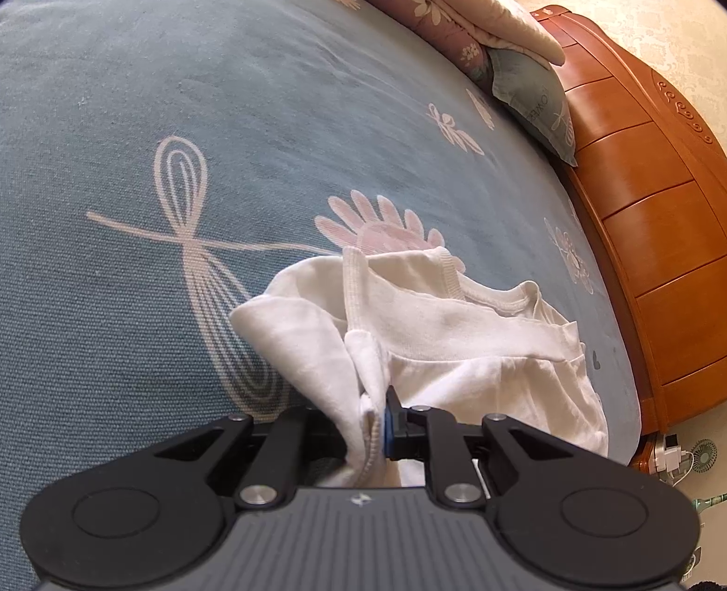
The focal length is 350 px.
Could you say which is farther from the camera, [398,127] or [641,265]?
[641,265]

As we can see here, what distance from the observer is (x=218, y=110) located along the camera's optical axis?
0.171 metres

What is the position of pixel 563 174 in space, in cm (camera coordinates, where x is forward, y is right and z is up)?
(96.4, 66.1, 40.8)

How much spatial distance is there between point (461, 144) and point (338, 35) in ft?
0.712

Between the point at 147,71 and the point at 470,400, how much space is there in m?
0.269

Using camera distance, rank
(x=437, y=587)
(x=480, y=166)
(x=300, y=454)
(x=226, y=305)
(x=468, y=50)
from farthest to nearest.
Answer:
(x=468, y=50) → (x=480, y=166) → (x=226, y=305) → (x=300, y=454) → (x=437, y=587)

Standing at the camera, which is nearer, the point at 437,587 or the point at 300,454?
the point at 437,587

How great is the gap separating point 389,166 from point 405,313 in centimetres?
14.7

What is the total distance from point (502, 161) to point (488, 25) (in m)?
0.533

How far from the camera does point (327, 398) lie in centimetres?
10.1

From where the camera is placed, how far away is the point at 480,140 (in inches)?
19.38

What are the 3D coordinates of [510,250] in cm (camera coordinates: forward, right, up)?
(37.3, 16.9, 5.3)

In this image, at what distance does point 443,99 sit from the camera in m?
0.475

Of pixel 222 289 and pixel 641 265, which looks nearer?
pixel 222 289

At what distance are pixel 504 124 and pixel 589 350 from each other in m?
0.565

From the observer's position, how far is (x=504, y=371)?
0.210m

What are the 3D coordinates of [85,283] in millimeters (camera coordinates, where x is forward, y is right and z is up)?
(97, -101, 5)

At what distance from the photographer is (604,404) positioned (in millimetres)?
444

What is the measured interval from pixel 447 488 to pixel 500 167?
0.549 metres

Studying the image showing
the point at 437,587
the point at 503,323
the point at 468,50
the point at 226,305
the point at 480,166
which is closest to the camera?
the point at 437,587

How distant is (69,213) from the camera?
98 mm

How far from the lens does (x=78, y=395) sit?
8.3 cm

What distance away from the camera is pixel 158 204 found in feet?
0.416
